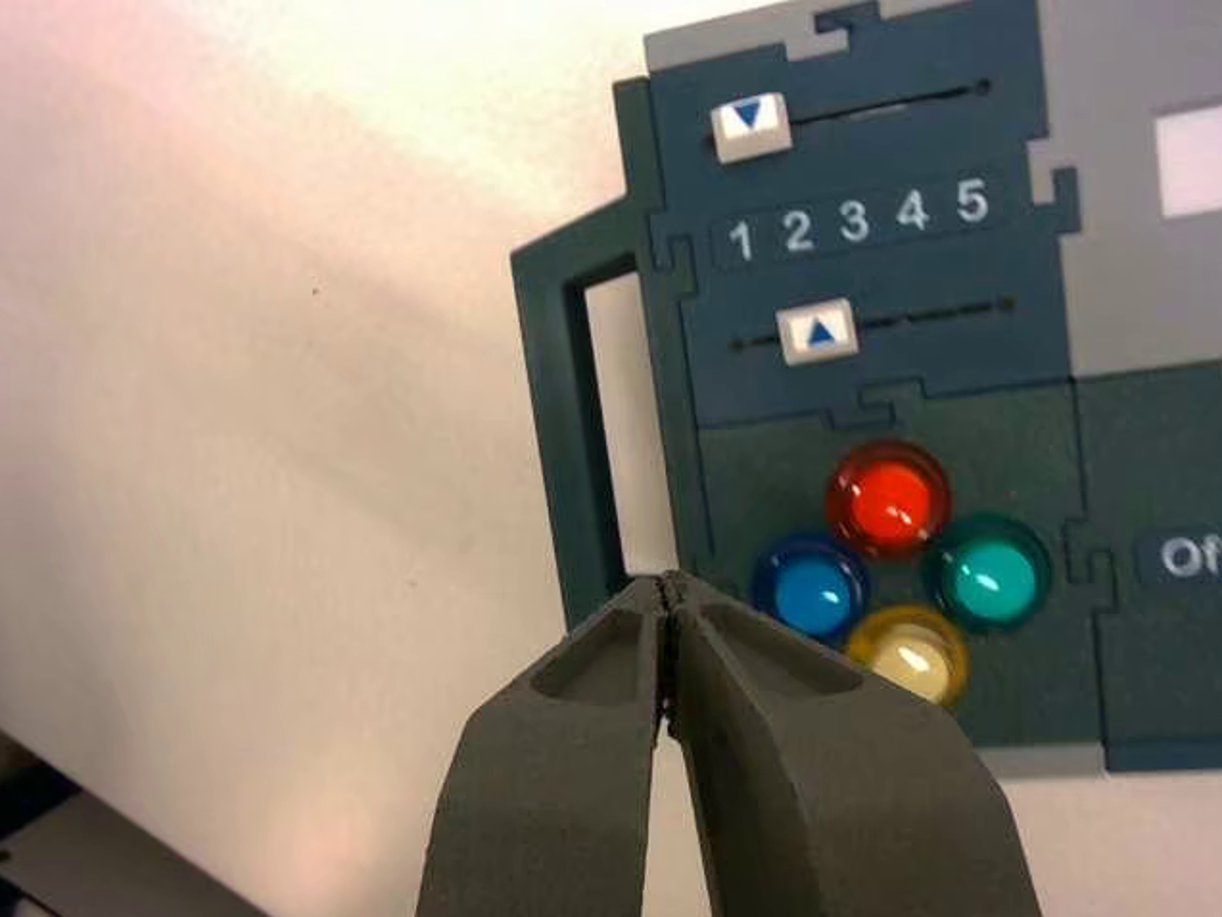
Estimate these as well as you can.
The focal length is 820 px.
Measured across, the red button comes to 32 millimeters.
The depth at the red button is 215 millimeters.
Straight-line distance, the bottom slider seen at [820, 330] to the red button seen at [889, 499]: 48 millimeters.
